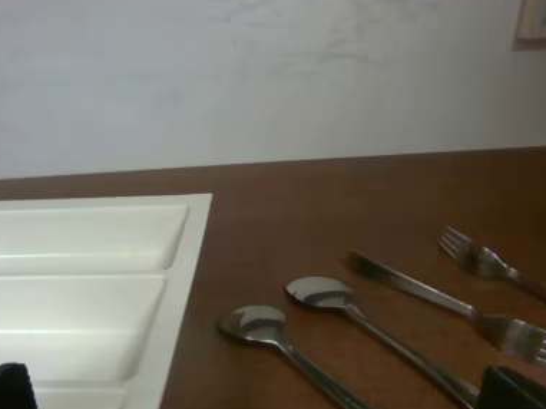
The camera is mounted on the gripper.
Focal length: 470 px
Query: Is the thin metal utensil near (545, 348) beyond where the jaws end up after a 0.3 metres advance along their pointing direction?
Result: No
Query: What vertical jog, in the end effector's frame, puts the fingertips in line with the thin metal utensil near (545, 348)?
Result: Down 0.140 metres
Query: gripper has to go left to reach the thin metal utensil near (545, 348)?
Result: No
